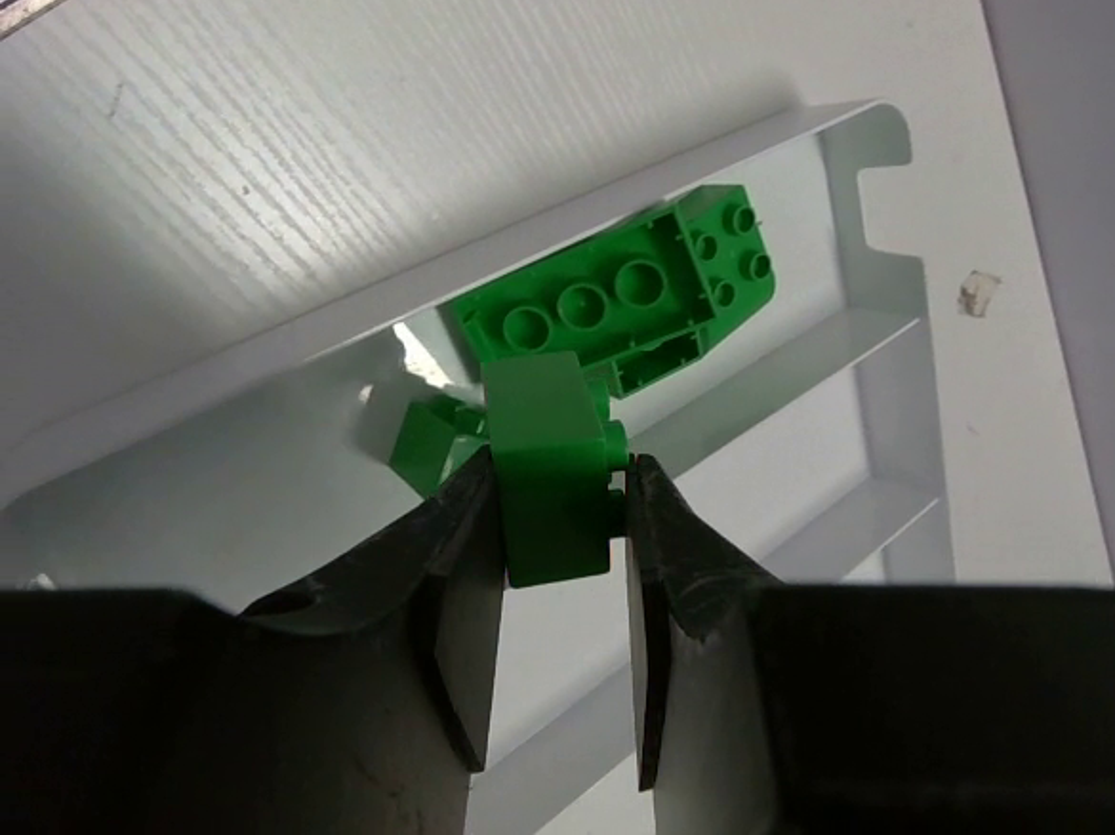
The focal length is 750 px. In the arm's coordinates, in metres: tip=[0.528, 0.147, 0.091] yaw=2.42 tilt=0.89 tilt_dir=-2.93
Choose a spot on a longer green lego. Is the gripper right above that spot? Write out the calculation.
Longer green lego: pixel (641, 296)
Where the gripper would land: (463, 419)
Gap right in the image ≈ 0.046 m
Gap up in the image ≈ 0.030 m
Image right, in the arm's axes = (cos(yaw), sin(yaw)) = (cos(2.42), sin(2.42)) = (-0.751, 0.661)
Image up, in the arm's axes = (-sin(yaw), cos(yaw)) = (-0.661, -0.751)
Move = gap right × image right + gap up × image up = 0.046 × (-0.751, 0.661) + 0.030 × (-0.661, -0.751) = (-0.054, 0.008) m
Target = tip + move = (0.528, 0.147) + (-0.054, 0.008) = (0.474, 0.155) m
Length of the move = √((-0.054)² + 0.008²) = 0.055 m
Lined up (within 0.02 m)? 0.055 ≥ 0.02, so no
